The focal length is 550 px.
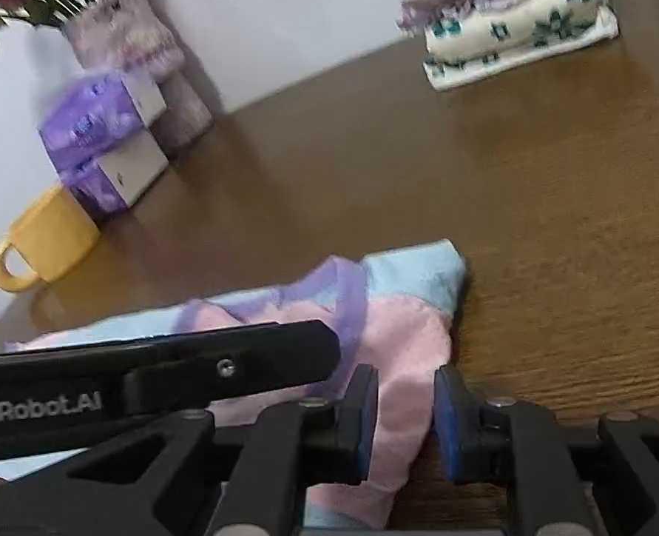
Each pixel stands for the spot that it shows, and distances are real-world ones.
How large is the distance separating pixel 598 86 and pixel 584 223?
0.14 metres

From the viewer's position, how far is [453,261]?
9.03 inches

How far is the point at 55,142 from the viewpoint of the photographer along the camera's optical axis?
599 mm

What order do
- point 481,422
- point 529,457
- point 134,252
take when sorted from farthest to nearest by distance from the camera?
point 134,252, point 481,422, point 529,457

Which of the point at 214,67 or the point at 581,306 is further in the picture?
the point at 214,67

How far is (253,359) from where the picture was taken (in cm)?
13.7

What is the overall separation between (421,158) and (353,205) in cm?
5.4

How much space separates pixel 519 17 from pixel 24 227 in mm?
542

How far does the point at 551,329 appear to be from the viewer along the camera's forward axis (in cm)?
18.9

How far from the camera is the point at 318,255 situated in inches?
12.54

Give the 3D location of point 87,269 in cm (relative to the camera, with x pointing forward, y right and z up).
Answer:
(55.1, -25.9, -0.4)

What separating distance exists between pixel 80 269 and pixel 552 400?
53.0cm

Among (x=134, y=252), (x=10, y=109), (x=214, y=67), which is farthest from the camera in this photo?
(x=10, y=109)

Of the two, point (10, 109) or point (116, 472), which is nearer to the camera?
point (116, 472)

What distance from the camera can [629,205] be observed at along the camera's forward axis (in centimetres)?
21.3

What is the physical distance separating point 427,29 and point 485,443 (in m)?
0.39

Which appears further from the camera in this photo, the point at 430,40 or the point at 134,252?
the point at 134,252

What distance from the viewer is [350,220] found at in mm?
331

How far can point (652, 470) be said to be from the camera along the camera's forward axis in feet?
0.21

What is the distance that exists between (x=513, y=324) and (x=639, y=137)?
13.0cm

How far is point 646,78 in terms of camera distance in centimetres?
28.2

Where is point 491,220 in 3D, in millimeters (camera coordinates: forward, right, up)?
(259, 78, 23)

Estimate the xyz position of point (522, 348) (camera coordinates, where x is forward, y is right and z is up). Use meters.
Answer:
(0.190, 0.069, -0.030)
